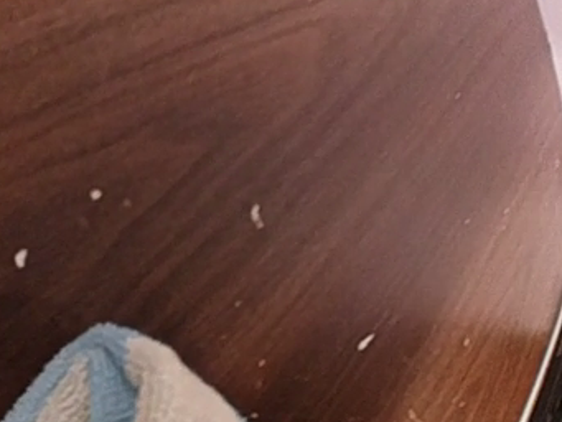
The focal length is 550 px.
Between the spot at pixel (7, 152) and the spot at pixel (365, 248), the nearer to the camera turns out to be the spot at pixel (7, 152).
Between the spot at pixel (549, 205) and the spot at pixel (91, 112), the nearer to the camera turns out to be the spot at pixel (91, 112).
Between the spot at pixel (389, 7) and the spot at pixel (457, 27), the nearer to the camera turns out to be the spot at pixel (389, 7).
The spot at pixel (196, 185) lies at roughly 0.13 meters from the camera.
